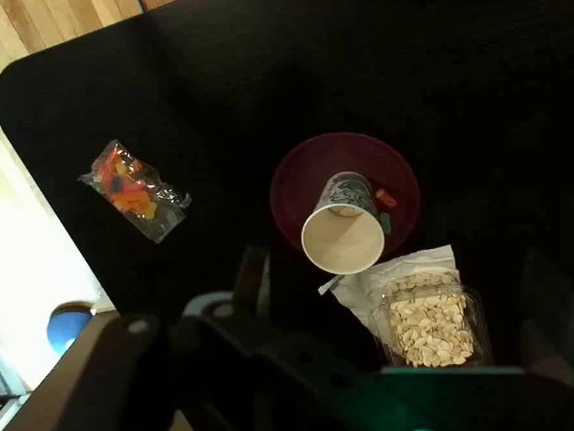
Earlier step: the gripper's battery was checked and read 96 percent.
Estimate depth: the candy bag at (130, 188).
=> 63 centimeters or so.
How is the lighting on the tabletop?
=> Dim, with the table looking nearly black.
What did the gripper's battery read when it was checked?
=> The battery read 96 percent.
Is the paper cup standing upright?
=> No, it's on its side.
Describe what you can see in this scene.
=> A dark tabletop holds a dark red plate with a paper cup tipped over on it and a few small colorful pieces beside the cup. To the left is a clear bag of colorful candy, and at the lower right is a clear plastic container of pale seeds next to a crumpled white paper or napkin. Parts of a dark gripper show at the bottom.
